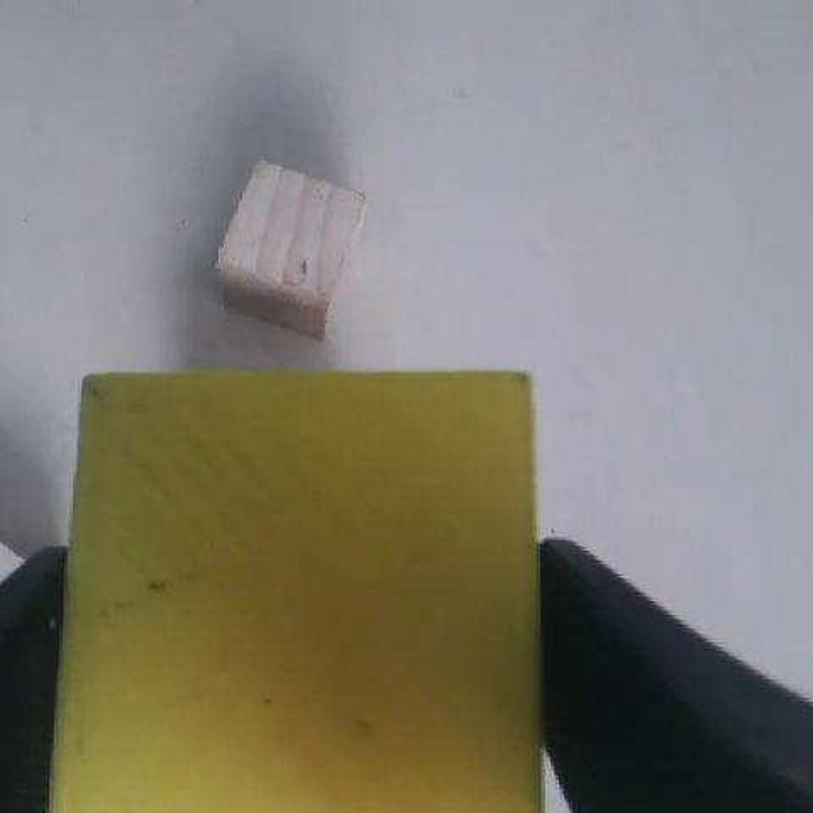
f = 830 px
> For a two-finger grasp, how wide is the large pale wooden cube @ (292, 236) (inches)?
2.0 in
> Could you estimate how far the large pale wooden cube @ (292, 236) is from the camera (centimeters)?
34.4 cm
